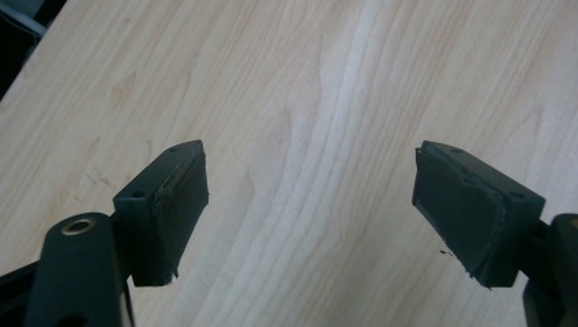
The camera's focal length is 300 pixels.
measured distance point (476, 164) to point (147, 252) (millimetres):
90
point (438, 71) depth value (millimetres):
174
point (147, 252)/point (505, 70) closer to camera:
point (147, 252)
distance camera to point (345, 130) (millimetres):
184
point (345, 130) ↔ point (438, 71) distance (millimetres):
64
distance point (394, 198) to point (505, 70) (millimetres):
93
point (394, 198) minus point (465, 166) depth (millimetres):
82
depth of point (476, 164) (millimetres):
83
